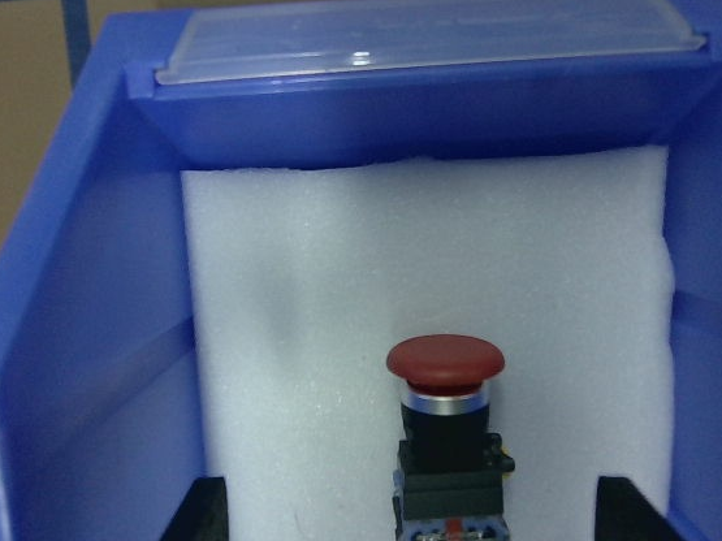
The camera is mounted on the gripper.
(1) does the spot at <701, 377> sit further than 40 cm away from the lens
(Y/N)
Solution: N
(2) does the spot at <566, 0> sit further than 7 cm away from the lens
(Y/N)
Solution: Y
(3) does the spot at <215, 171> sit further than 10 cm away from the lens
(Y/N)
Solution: Y
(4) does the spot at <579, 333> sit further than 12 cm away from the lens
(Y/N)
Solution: Y
